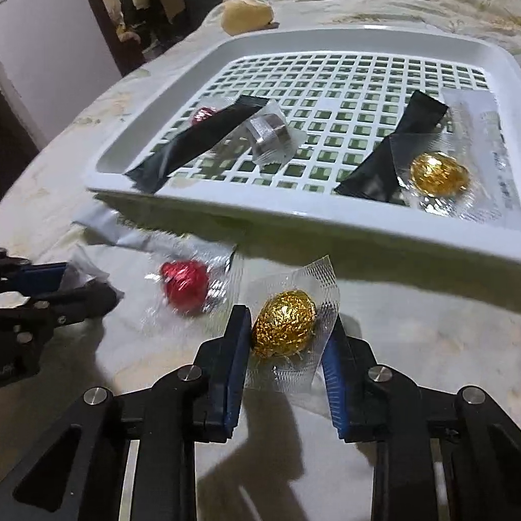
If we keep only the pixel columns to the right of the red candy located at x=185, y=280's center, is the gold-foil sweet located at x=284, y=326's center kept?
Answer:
yes
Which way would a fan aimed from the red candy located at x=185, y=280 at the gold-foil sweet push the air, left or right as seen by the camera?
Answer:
right
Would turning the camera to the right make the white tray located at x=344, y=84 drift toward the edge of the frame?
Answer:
no
